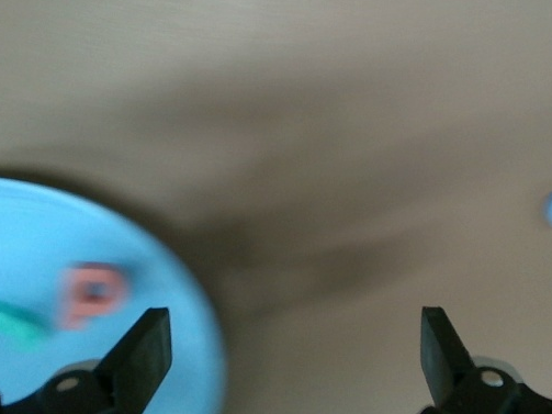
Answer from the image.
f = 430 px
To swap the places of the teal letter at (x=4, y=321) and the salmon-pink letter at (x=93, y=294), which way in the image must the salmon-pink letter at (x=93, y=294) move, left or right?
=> left
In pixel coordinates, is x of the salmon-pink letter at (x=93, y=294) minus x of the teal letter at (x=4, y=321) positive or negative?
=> positive
